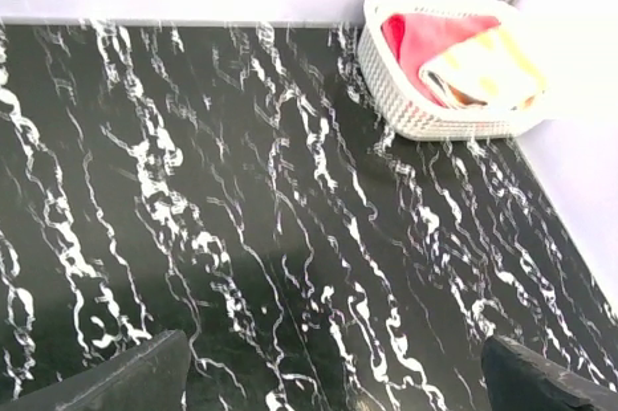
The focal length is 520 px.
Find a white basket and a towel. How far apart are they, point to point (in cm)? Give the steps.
White basket: pixel (414, 117), depth ≈ 71.7 cm
Towel: pixel (486, 70), depth ≈ 82.4 cm
Offset across the image ≈ 17.0 cm
Depth offset = 82.4 - 71.7 = 10.7 cm
Total distance = sqrt(offset across the image^2 + depth offset^2) = sqrt(17.0^2 + 10.7^2) = 20.1 cm
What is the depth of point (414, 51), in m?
0.732
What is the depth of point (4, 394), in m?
0.436
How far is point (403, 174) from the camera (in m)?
0.740
